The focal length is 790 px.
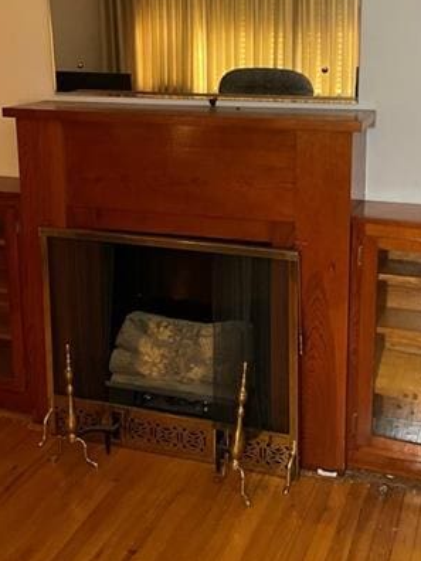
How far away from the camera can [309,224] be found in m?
2.51

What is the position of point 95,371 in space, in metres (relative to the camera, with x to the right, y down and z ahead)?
(-0.41, 0.32, 2.93)

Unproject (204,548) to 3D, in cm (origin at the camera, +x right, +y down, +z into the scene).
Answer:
(-2, 77, 241)

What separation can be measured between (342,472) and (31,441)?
1123 millimetres

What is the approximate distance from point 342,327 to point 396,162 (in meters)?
0.58

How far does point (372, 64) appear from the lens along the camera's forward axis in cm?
254

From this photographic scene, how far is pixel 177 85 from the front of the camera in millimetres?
2735

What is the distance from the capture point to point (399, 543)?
7.93 feet

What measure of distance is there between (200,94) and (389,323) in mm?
1009

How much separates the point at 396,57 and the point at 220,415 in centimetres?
133

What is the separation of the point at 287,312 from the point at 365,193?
19.4 inches

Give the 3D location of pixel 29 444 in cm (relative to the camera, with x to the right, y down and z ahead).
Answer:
(-66, 59, 297)

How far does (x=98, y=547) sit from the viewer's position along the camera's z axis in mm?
2416

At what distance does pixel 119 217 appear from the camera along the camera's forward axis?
2.75 meters

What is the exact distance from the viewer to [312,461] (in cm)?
275

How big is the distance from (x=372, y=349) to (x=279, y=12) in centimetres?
114

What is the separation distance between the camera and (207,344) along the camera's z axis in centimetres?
281

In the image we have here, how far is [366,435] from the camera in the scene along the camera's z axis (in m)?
2.69
